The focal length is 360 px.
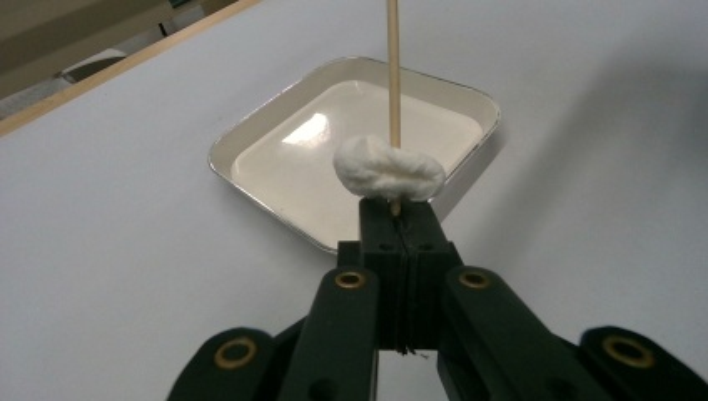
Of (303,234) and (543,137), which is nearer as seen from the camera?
(303,234)

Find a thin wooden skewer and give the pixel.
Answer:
[391, 76]

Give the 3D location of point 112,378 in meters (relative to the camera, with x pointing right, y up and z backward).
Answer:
(-0.113, -0.083, -0.168)

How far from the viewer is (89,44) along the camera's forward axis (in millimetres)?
1146

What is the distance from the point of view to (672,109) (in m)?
0.226

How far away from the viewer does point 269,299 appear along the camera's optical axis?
0.601ft

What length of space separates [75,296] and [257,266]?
107mm

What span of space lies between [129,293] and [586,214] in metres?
0.249

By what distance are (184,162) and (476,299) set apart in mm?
254

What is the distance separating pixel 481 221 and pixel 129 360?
0.190m

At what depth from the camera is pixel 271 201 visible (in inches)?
8.90

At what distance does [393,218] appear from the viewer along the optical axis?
0.318 ft

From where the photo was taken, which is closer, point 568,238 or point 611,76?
point 568,238

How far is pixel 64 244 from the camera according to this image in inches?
9.11

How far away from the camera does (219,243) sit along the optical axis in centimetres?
21.2

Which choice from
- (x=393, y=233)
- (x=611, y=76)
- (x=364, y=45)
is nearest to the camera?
(x=393, y=233)

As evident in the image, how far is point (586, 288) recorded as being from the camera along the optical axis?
0.162m

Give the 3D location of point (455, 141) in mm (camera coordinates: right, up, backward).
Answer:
(65, 39, -236)
